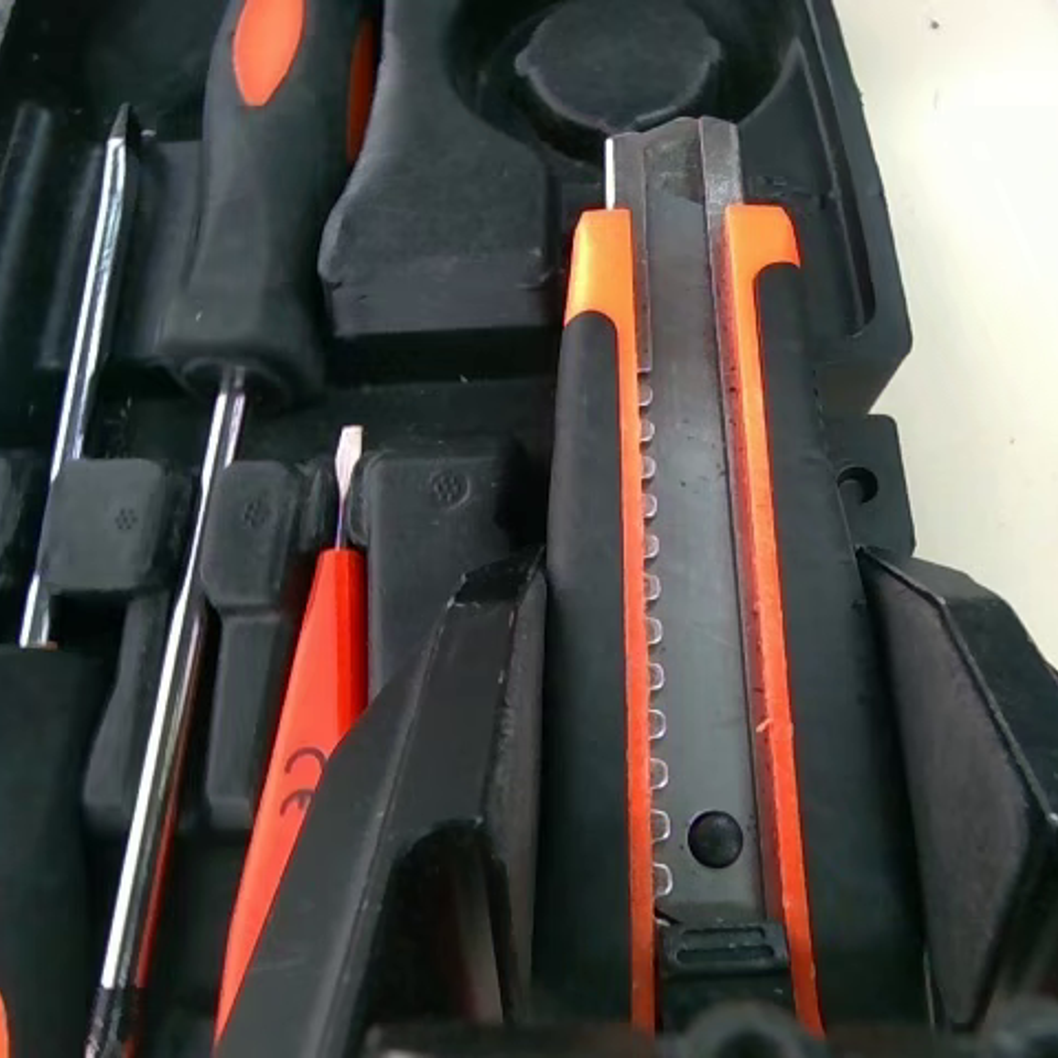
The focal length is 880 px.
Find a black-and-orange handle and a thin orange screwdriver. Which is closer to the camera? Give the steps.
Black-and-orange handle: at (292, 76), depth ≈ 13.3 cm
Thin orange screwdriver: at (327, 695), depth ≈ 10.1 cm
Depths: 10.1 < 13.3
Closer: thin orange screwdriver
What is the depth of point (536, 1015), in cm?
6.7
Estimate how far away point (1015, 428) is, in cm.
14.0
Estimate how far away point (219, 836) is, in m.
0.103
